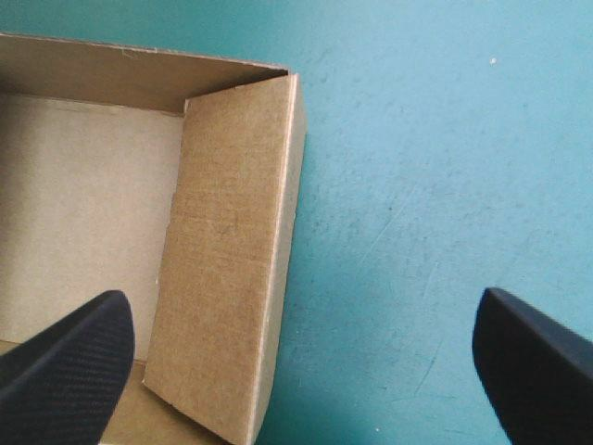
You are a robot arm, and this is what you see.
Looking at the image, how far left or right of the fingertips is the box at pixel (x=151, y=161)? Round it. Probably 11 cm left.
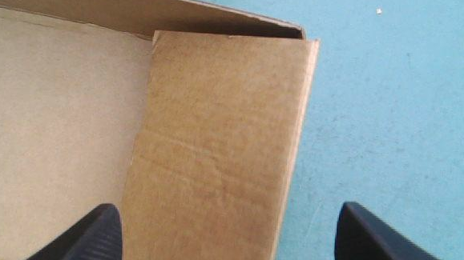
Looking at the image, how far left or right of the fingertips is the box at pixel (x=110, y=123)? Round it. Probably 8 cm left.
